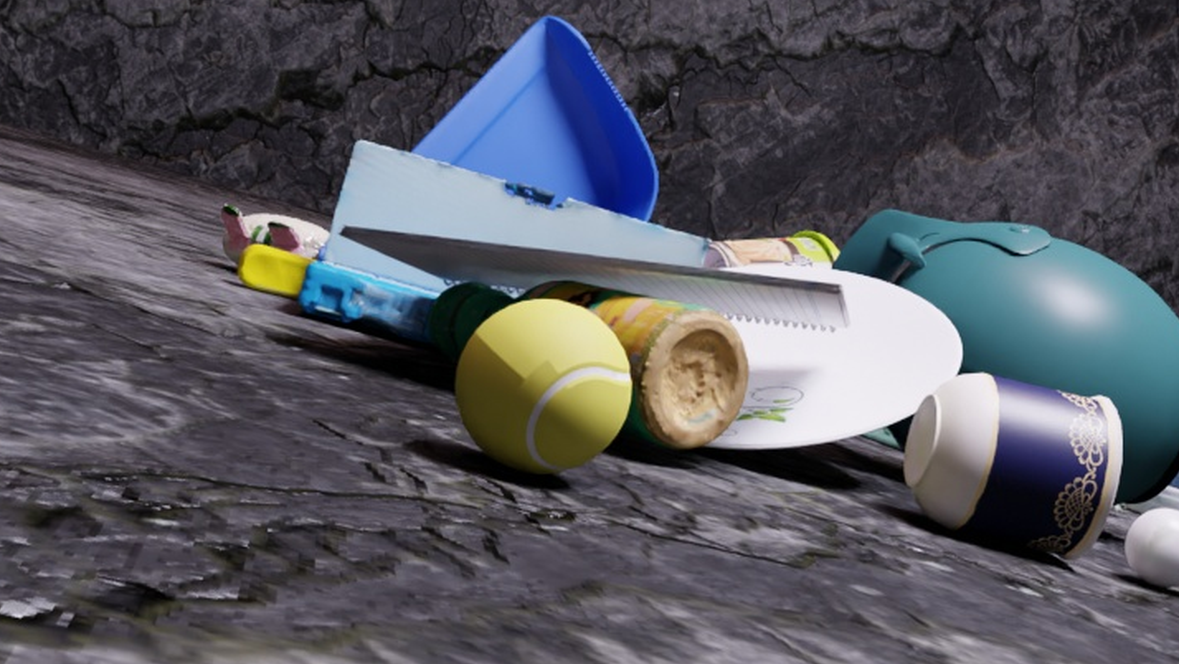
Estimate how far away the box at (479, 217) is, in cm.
95.3
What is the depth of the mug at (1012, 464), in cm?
78.3
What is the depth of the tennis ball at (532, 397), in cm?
56.7
